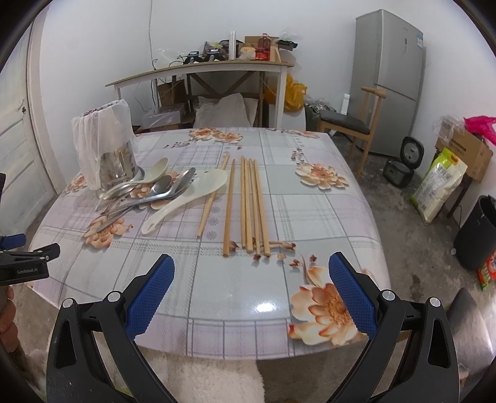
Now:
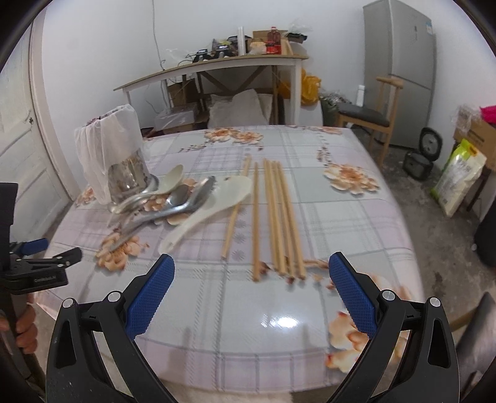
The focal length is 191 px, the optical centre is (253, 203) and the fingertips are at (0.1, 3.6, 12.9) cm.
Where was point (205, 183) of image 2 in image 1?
[186, 173]
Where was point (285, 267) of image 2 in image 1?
[252, 246]
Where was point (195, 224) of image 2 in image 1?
[175, 209]
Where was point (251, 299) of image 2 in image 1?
[221, 272]
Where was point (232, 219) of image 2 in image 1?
[208, 205]
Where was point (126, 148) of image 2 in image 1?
[118, 139]
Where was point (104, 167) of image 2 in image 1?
[98, 155]
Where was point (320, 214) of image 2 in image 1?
[288, 204]
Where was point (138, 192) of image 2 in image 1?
[125, 180]
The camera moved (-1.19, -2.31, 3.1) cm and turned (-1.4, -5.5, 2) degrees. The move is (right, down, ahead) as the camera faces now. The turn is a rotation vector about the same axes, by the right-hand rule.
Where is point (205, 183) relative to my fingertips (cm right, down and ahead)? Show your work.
Same point in image 1: (186, 173)
Lens distortion: too large to triangulate
Depth by eye ≈ 28.9 cm
Right of the camera ≈ -7.4 cm
Down from the camera ≈ -3.2 cm
From the fingertips = (right, down, depth) - fingertips = (-7.4, -3.2, 28.9) - (0.1, 3.6, 12.9) = (-7.5, -6.8, 16.0) cm
Is that point where the fingertips would close? no
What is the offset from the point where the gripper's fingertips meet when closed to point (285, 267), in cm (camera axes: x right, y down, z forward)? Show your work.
Same point in image 1: (252, 246)
Lens distortion: too large to triangulate
Depth by eye ≈ 19.3 cm
Right of the camera ≈ 3.5 cm
Down from the camera ≈ 6.8 cm
From the fingertips = (right, down, depth) - fingertips = (3.5, 6.8, 19.3) - (0.1, 3.6, 12.9) = (3.4, 3.2, 6.4) cm
Is that point where the fingertips would close? no
